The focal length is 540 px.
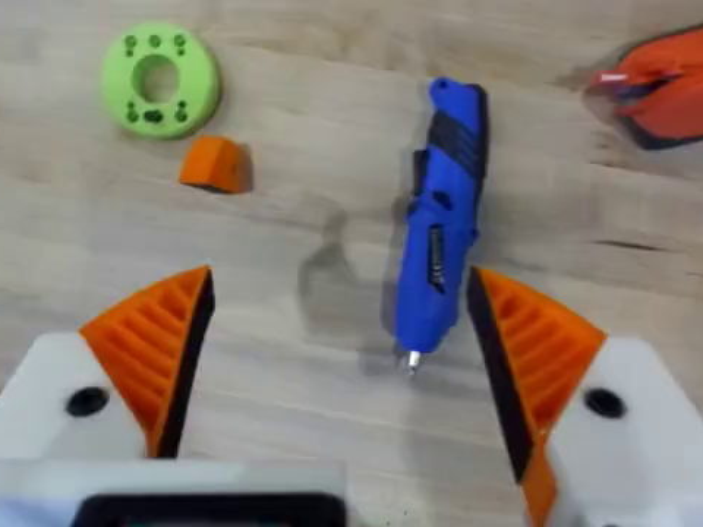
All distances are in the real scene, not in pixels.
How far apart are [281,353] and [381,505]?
151 millimetres

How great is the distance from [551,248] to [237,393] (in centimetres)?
27.8

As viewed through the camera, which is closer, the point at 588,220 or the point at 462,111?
the point at 462,111

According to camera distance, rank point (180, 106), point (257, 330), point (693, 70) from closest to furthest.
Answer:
point (693, 70) → point (180, 106) → point (257, 330)

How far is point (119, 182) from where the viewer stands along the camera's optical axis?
16.85 inches

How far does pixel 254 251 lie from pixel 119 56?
18.0 cm

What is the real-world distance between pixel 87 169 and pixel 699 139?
0.477 meters

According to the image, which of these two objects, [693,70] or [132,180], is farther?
[132,180]

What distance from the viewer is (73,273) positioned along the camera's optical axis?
1.422 feet

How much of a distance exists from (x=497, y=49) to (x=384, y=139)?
4.40 inches

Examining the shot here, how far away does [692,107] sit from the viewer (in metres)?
0.351

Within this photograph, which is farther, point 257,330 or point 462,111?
point 257,330

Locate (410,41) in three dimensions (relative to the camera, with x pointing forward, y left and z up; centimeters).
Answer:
(41.8, -4.6, 17.4)

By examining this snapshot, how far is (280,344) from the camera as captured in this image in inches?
17.14

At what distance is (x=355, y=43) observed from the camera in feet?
1.373

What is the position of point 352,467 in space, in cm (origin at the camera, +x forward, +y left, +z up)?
(44.3, 0.0, -16.8)

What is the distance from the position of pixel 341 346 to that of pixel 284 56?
23.6 cm

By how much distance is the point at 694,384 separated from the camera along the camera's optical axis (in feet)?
1.420

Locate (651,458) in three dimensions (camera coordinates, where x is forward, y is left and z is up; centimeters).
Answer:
(10.3, -5.6, -3.7)

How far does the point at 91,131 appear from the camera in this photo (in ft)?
1.397

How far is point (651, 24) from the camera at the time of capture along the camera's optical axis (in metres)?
0.414

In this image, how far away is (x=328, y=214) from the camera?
1.402 feet

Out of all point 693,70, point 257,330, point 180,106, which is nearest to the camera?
point 693,70
